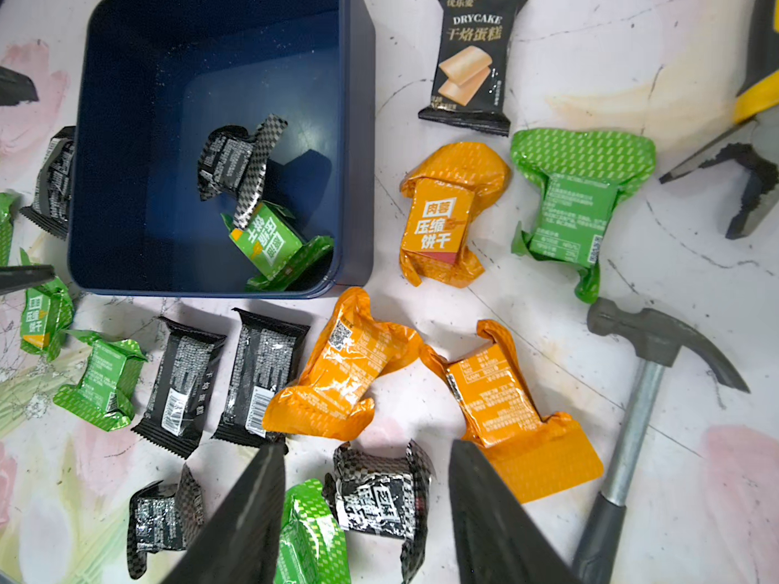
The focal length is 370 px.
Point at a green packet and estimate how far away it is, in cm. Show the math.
Location: (97, 401)
Opposite edges: (90, 422), (108, 341)
Span in the image = √((108 − 90)² + (422 − 341)²) = 83 px
Actual span ≈ 5.8 cm
Depth = focal length × actual span / span in the image = 370 × 5.8 / 83 = 25.9 cm
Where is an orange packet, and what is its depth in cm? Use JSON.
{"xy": [362, 348], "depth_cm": 20.5}
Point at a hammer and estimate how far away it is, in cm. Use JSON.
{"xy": [657, 334], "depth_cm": 17.5}
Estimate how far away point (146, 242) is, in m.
0.289
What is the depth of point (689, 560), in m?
0.175
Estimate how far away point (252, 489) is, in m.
0.076
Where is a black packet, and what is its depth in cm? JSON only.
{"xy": [480, 12], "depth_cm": 21.7}
